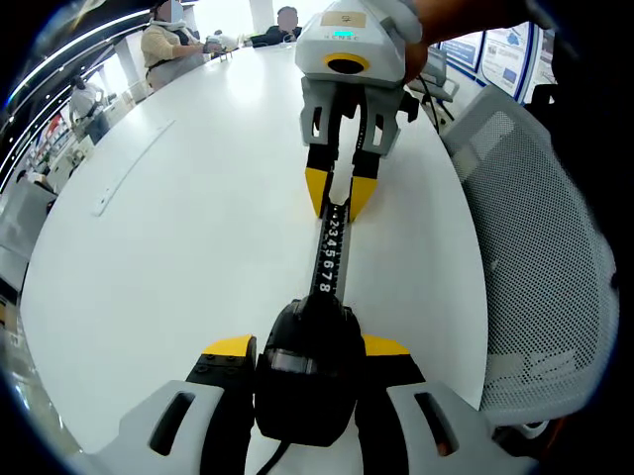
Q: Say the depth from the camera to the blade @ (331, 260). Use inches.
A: ~7.1 inches
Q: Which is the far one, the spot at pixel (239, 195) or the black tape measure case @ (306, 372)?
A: The spot at pixel (239, 195)
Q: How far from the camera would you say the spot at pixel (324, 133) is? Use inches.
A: ~6.4 inches
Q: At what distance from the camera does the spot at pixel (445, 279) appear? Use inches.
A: ~7.1 inches
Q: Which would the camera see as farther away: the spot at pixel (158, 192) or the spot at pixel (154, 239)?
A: The spot at pixel (158, 192)
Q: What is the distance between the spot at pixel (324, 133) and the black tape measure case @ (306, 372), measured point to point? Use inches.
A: ~6.8 inches
